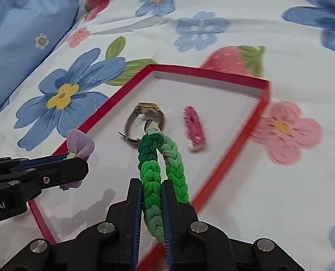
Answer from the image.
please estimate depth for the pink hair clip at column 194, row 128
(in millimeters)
248 mm
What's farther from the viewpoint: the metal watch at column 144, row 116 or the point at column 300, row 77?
the metal watch at column 144, row 116
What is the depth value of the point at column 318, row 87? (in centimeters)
22.0 cm
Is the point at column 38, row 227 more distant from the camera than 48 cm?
no
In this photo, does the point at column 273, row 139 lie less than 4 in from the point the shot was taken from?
no
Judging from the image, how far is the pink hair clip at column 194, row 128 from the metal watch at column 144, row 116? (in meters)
0.089 m
